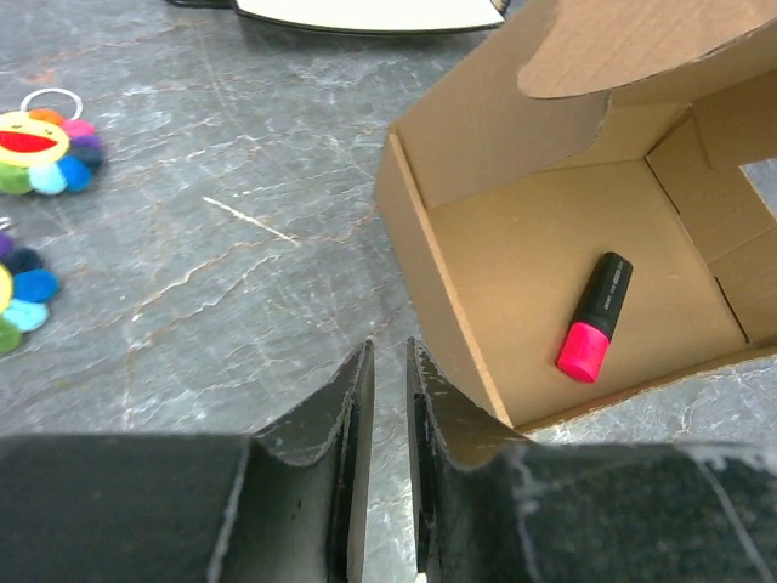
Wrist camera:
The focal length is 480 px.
Prompt: Drag the box at column 549, row 130 horizontally toward the nearest side edge of the frame. Which of its sides is at the back, left or right?
Response: Left.

Prompt: Would the box at column 549, row 130 mostly fit inside a crop of the image's left half?
Response: No.

